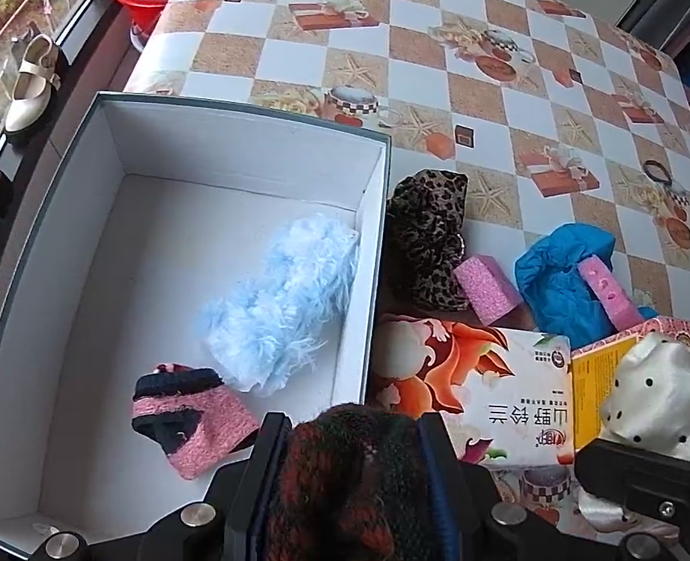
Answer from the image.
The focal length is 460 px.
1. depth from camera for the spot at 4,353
It's about 198 mm away.
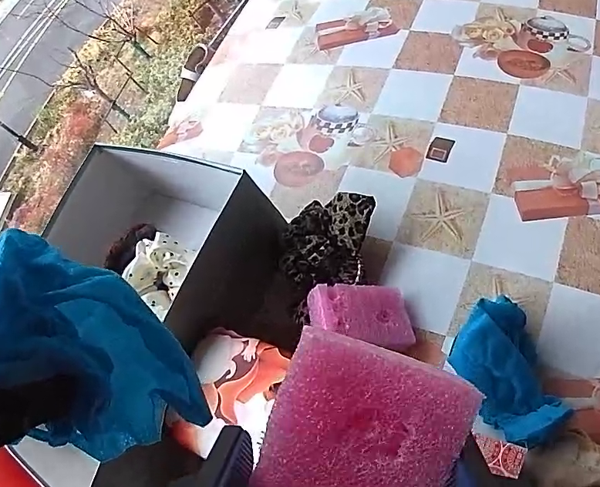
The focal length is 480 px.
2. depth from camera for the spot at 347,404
It's about 97 mm away.
